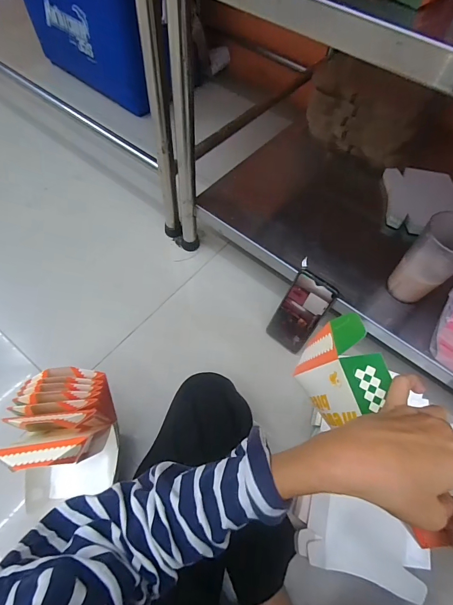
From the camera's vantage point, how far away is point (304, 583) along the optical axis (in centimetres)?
48.8

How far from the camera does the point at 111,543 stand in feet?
0.783

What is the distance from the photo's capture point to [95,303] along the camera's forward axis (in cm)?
122.8

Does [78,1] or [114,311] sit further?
[114,311]

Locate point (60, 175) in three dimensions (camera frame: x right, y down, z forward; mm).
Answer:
(-516, -397, 1046)

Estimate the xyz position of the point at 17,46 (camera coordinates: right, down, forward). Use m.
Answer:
(-0.763, -0.930, 1.223)

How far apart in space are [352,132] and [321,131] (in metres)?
0.075

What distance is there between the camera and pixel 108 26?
856mm

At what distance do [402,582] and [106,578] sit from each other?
0.455 metres

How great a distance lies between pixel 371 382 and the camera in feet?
0.889

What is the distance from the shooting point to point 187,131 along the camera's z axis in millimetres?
536

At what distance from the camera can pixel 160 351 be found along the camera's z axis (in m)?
0.707

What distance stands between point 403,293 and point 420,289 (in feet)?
0.085

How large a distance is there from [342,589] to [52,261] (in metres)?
1.152

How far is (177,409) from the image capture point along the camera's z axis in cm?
49.6

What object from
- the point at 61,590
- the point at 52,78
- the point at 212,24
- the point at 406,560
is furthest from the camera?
the point at 52,78

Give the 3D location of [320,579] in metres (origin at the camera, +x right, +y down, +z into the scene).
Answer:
(0.137, 0.406, 0.492)

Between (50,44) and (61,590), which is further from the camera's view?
(50,44)

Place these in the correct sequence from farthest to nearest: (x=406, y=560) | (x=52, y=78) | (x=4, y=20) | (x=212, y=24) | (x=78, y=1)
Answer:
(x=52, y=78), (x=4, y=20), (x=212, y=24), (x=78, y=1), (x=406, y=560)

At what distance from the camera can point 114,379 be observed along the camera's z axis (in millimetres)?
653

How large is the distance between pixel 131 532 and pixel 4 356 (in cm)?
109.3

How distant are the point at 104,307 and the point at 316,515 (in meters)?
0.998

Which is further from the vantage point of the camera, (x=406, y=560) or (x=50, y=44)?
(x=50, y=44)
